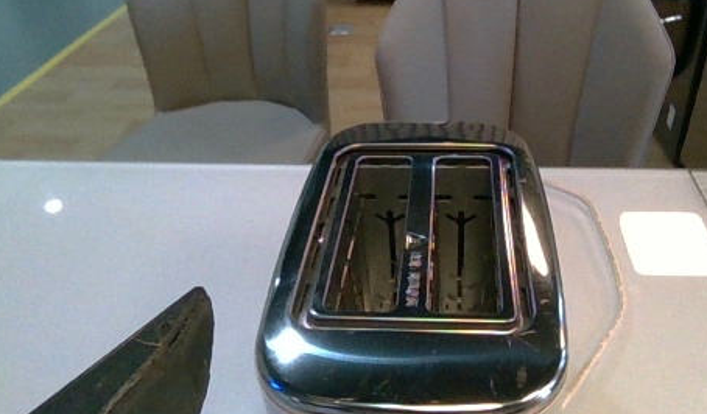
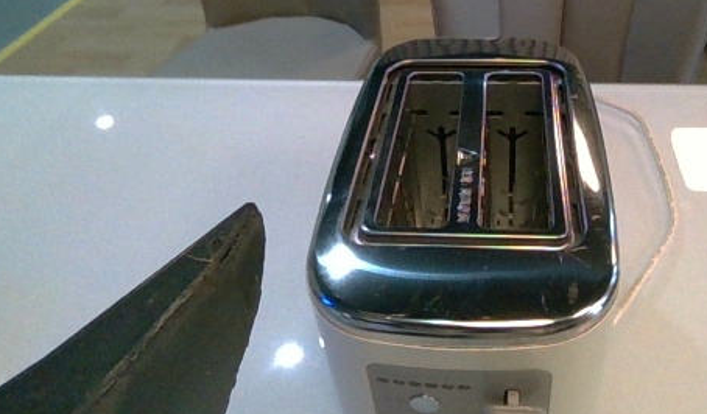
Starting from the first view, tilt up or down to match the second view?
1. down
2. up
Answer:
1
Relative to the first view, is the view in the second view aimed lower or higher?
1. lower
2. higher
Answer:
1
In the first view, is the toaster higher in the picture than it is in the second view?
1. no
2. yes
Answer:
1
